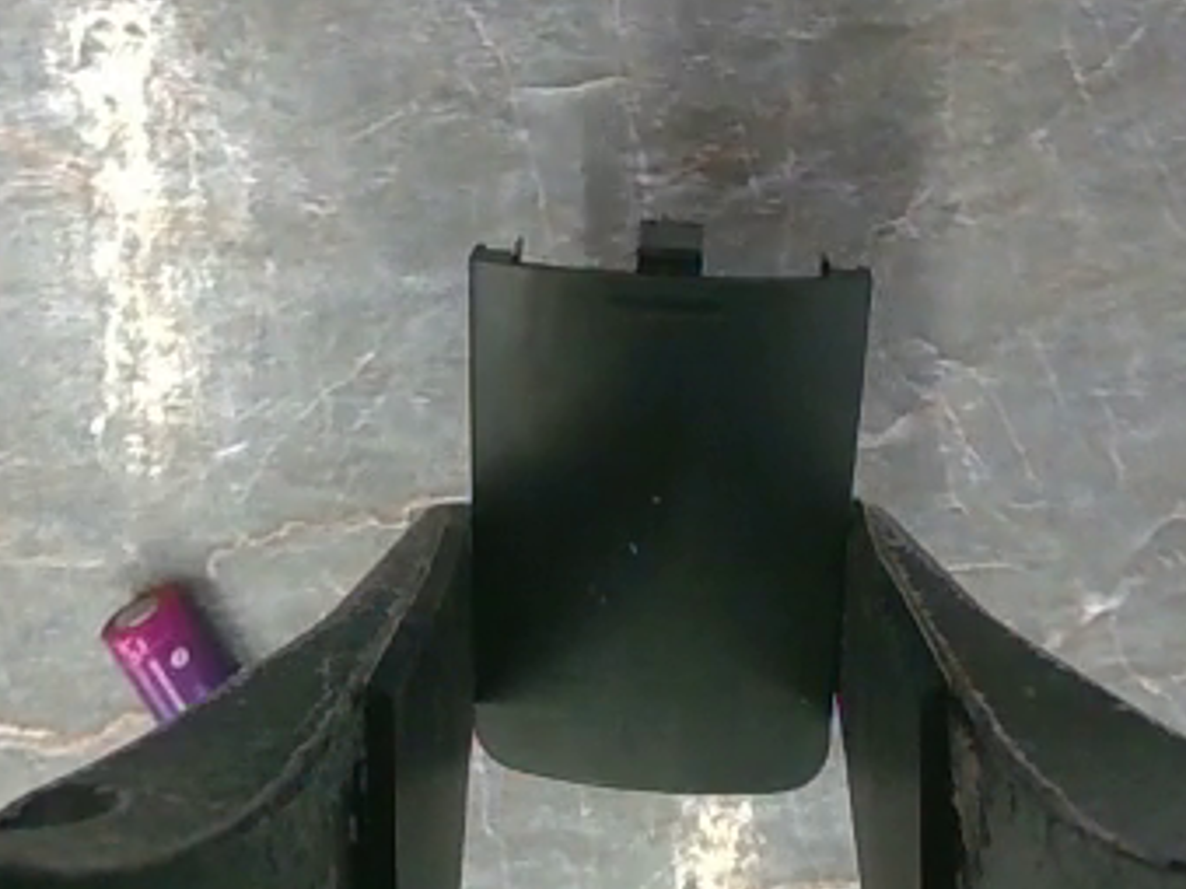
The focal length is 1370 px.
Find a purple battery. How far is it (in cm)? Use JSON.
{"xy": [166, 645], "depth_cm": 16.8}
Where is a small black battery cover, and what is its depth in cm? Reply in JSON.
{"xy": [666, 491], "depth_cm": 13.2}
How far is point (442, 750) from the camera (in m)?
0.113
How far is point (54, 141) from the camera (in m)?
0.152
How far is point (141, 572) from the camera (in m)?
0.173
